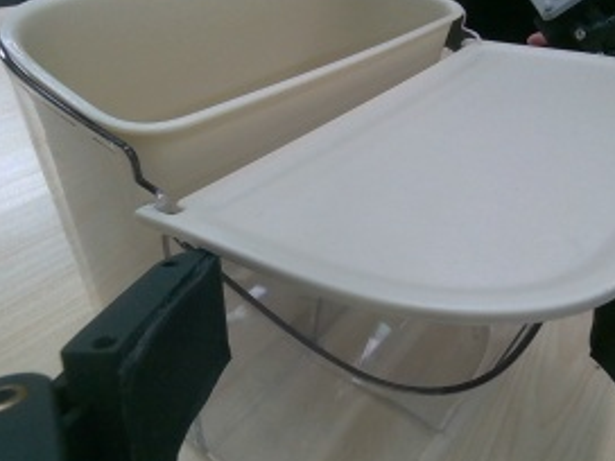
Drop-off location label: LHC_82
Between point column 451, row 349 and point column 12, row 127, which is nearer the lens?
point column 451, row 349

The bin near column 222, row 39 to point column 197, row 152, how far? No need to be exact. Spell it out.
ninety-seven millimetres

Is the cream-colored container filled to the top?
No, it isn't

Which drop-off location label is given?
LHC_82

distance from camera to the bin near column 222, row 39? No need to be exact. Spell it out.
one hundred ninety-three millimetres

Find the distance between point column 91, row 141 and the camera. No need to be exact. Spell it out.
one hundred eight millimetres

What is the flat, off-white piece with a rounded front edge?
A lid

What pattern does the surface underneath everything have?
Pale wood grain

